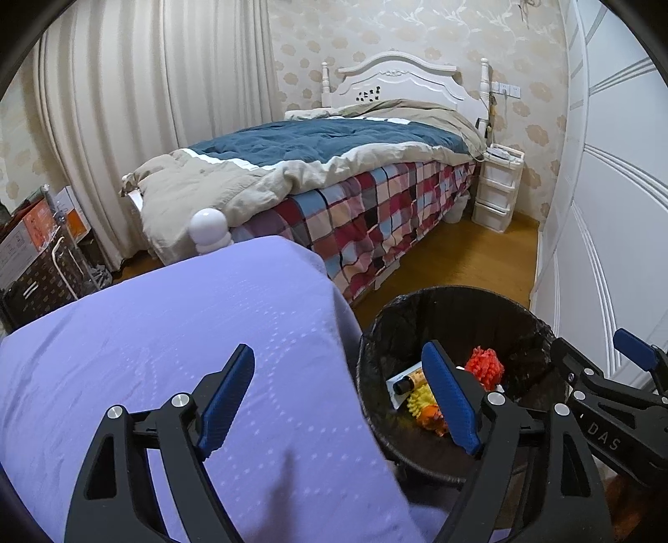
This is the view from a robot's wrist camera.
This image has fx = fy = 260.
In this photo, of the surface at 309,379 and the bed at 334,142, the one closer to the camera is the surface at 309,379.
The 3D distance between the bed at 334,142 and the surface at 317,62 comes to 2.11 metres.
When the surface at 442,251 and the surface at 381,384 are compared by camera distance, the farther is the surface at 442,251.
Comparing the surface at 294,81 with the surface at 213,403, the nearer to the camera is the surface at 213,403.
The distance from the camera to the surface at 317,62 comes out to 1.83 metres.
